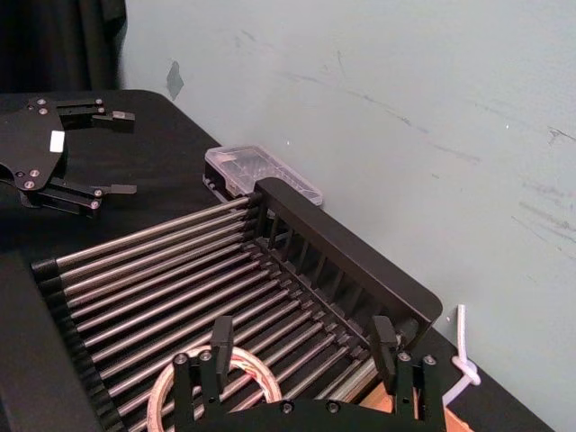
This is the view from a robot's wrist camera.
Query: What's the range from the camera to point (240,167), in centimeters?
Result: 46.6cm
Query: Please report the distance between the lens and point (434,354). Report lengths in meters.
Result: 0.348m
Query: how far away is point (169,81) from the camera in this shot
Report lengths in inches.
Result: 28.9in
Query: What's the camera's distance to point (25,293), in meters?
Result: 0.217m
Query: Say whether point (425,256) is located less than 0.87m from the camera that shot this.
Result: Yes
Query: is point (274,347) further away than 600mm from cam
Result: No
